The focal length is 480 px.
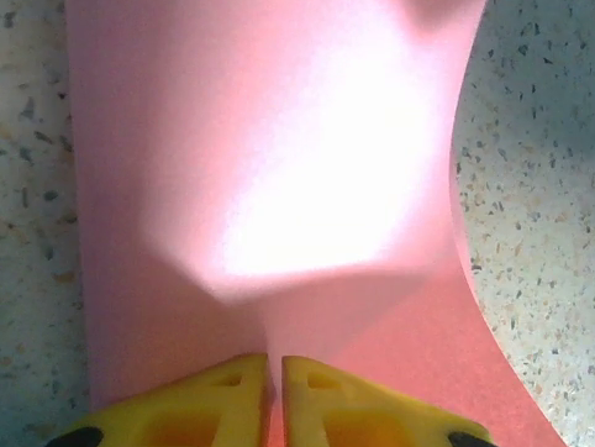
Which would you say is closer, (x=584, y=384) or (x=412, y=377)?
(x=412, y=377)

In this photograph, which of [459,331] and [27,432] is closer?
[27,432]

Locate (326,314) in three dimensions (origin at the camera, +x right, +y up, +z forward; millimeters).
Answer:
(6, -19, 103)

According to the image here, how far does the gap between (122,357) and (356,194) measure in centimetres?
5.7

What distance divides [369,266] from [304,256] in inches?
0.70

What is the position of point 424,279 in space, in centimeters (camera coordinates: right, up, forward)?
(3.0, -1.3, 11.8)

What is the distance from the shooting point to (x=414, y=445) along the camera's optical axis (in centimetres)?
6.4

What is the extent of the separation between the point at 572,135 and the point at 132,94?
136mm

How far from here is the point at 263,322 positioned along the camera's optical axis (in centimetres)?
9.4

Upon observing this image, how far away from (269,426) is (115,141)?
0.199ft

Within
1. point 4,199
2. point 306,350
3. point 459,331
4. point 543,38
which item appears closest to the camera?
point 4,199

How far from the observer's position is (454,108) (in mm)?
126

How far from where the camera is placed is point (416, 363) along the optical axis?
0.375 feet

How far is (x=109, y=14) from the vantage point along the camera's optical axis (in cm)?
7.8

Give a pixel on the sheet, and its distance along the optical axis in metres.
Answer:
(267,132), 0.095 metres

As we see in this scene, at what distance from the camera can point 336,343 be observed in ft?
0.342

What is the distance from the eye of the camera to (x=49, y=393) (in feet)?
0.249

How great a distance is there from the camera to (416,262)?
0.117 metres
